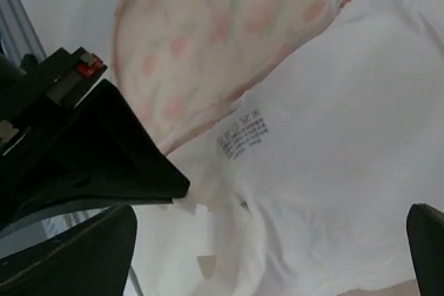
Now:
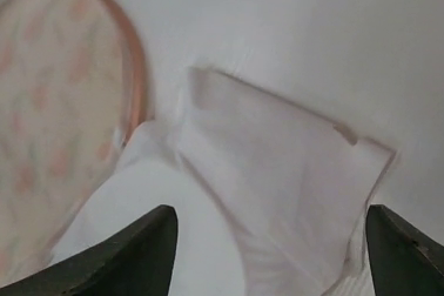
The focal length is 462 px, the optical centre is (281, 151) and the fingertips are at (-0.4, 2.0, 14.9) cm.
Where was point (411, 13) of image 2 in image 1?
out of view
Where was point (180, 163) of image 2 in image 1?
[420, 27]
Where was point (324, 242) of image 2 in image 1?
out of view
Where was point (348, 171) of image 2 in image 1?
out of view
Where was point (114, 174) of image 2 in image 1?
[326, 32]
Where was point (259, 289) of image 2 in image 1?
out of view
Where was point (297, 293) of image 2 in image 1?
out of view
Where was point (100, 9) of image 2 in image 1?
out of view
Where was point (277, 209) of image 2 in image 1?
out of view
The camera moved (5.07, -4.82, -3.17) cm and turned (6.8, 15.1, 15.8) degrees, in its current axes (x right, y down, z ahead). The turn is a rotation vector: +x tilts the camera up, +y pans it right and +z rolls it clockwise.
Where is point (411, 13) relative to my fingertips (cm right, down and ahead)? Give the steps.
Match in image 1: out of view, so can't triangulate
Depth by eye ≈ 25.0 cm
Right of the camera = (x - centre x) · depth / focal length = (411 - 281) · 25.0 / 462 = 7.0 cm
Down from the camera = (y - centre y) · depth / focal length = (13 - 151) · 25.0 / 462 = -7.5 cm
Offset = (right, down, depth) - fingertips = (7.0, -7.5, 25.0) - (-0.4, 2.0, 14.9) = (7.4, -9.5, 10.1) cm
Between the fingers? no
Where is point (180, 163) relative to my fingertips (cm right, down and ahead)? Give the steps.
Match in image 1: (420, 27)
Lens distortion: small
Corrected for the turn = (420, 27) rotated by (-6.8, -15.1, -15.8) degrees = (265, 72)
Disparity in y = 72 - 163 = -91 px
Pixels from centre = 72 - 151 = -79 px
Depth = (focal length · move down - pixels from centre · move ahead) / disparity = (462 · (-4.82) - (-79) · (-3.17)) / (-91) = (-2226.84 - 250.43) / (-91) = -2477.27 / (-91) = 27.2 cm
Right of the camera = (x - centre x) · depth / focal length = (180 - 281) · 27.2 / 462 = -5.9 cm
Down from the camera = (y - centre y) · depth / focal length = (163 - 151) · 27.2 / 462 = 0.7 cm
Offset = (right, down, depth) - fingertips = (-5.9, 0.7, 27.2) - (-0.4, 2.0, 14.9) = (-5.5, -1.3, 12.3) cm
Between the fingers? no
